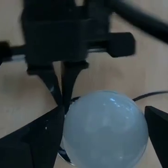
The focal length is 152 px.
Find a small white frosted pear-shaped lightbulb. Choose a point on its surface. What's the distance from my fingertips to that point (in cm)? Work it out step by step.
Where the fingertips would meet: at (104, 110), depth ≈ 10.9 cm
Small white frosted pear-shaped lightbulb: at (105, 126), depth ≈ 9.3 cm
Forward = object depth - fingertip depth = 9.3 - 10.9 = -1.6 cm
Right of the fingertips ≈ -0.1 cm
Down from the fingertips ≈ 0.7 cm
Straight-line distance = √(forward² + right² + down²) = √((-1.6)² + (-0.1)² + 0.7²) = 1.7 cm
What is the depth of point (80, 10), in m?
0.12
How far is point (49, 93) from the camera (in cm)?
23.3
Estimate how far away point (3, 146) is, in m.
0.04
